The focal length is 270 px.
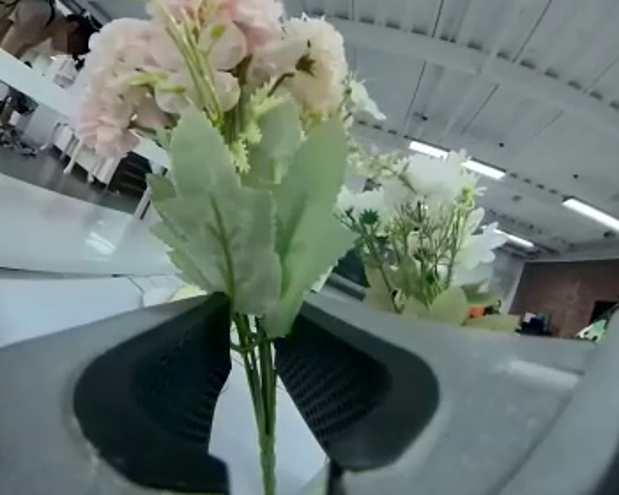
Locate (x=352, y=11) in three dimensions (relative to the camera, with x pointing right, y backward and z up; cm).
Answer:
(48.9, -174.3, 197.4)

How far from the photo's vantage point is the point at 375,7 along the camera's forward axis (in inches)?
64.45

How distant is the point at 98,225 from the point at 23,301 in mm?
915

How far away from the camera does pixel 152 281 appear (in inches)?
19.70

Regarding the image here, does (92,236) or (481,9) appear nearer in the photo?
(92,236)

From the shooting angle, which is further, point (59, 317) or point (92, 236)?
point (92, 236)

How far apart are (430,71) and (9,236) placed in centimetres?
314.5

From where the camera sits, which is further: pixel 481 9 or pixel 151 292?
pixel 481 9

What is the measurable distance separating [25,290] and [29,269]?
346 mm

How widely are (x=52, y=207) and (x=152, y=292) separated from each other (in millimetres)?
805

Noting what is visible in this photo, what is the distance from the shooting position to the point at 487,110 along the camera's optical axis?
2417 mm

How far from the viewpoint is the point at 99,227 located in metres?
0.935

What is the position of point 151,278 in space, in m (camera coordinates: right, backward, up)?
(-0.326, -0.517, -0.082)

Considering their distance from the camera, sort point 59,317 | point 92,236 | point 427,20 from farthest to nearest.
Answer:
point 427,20, point 92,236, point 59,317

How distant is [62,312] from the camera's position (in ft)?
0.888

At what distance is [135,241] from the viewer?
3.543 feet

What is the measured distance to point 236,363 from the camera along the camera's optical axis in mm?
410

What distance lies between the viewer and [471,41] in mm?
1654

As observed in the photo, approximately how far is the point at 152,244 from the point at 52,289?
99.7 centimetres

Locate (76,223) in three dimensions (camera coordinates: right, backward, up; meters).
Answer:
(-0.885, -0.804, 0.033)

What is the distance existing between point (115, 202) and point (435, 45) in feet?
13.250

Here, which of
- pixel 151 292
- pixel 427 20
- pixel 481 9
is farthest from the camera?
pixel 427 20

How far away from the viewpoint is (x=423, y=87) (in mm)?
2469
